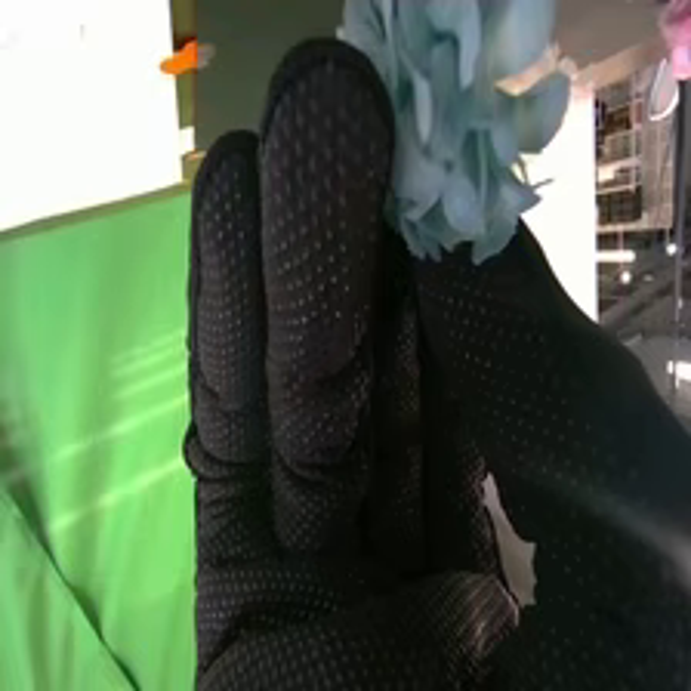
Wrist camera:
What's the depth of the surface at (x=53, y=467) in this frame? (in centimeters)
About 99.6cm.
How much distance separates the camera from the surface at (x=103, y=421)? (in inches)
About 40.4in.
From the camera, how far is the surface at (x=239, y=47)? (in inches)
About 5.0in.
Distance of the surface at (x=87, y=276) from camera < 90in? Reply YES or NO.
YES.
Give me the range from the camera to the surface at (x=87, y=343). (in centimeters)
About 100.1cm.
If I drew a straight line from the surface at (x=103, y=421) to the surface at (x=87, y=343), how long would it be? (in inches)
About 5.3in.
